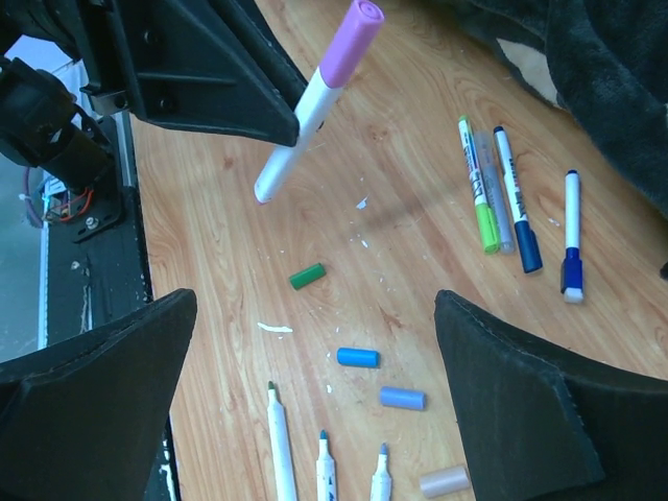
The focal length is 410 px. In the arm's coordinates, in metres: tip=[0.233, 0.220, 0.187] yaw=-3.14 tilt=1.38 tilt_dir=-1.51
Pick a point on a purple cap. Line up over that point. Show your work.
Purple cap: at (362, 21)
Where the gripper would land: (387, 385)
Error right in the picture ~ 0.032 m, after correcting for the viewing angle (in raw pixels, the point is left of the landing spot)
Error up in the picture ~ 0.075 m
Picture right, in the arm's axes = (cos(yaw), sin(yaw)) = (cos(-3.14), sin(-3.14)) = (-1.000, -0.002)
Picture up, in the arm's axes = (-sin(yaw), cos(yaw)) = (0.002, -1.000)
Move = error right * picture right + error up * picture up = 0.032 * (-1.000, -0.002) + 0.075 * (0.002, -1.000) = (-0.032, -0.075) m
Target = tip + move = (0.233, 0.220) + (-0.032, -0.075) = (0.201, 0.145) m
Length of the move = sqrt((-0.032)**2 + (-0.075)**2) = 0.082 m
Lined up before moving (within 0.02 m)? 0.082 >= 0.02, so no
